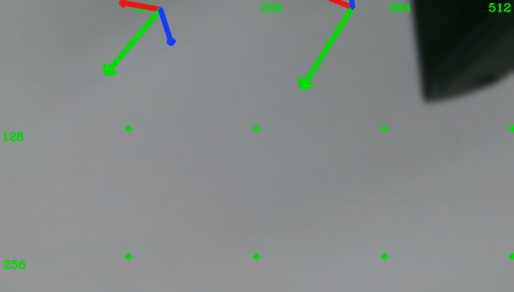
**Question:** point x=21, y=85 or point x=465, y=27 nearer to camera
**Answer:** Point x=465, y=27.

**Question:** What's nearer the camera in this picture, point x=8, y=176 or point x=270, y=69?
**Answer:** Point x=270, y=69.

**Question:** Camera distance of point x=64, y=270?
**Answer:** 7.2in.

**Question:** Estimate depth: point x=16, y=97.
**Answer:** 5.7in.

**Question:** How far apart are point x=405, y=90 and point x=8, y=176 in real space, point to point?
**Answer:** 4.4in.

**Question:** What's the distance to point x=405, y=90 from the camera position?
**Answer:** 5.5in.

